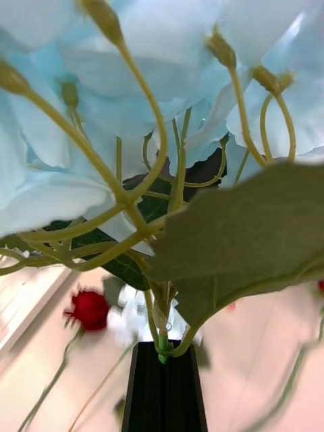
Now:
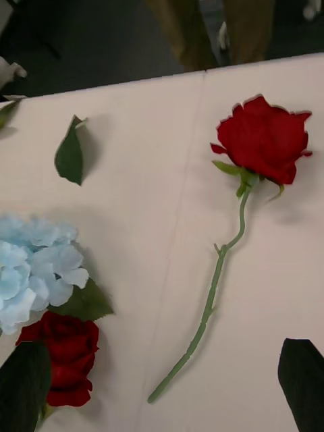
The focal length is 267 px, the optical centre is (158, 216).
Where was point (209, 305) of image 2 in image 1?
[288, 384]
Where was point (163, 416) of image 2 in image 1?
out of view
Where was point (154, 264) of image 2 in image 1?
[248, 342]
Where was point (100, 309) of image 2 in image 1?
[200, 362]
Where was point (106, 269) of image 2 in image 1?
[208, 334]
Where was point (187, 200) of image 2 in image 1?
[279, 303]
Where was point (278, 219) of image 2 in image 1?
out of view
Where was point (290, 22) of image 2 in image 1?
out of view
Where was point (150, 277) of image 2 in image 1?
[243, 350]
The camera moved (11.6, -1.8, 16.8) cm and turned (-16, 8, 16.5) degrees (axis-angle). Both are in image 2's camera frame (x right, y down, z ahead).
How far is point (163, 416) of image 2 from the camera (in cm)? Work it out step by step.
Same point in image 1: out of view, so can't triangulate
Estimated depth ~ 24.6 cm
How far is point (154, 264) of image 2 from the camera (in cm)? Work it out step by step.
Same point in image 1: (248, 342)
Lens distortion: small
With the camera's turn undone = (248, 342) rotated by (16, -8, -16.5) degrees = (222, 236)
Parallax in x = 222 - 154 = 68 px
Pixels from centre = 222 - 158 = 64 px
Depth = (focal length * move right - pixels from centre * move ahead) / parallax = (267 * 11.6 - 64 * 16.8) / 68 = (3097.2 - 1075.2) / 68 = 2022 / 68 = 29.7 cm
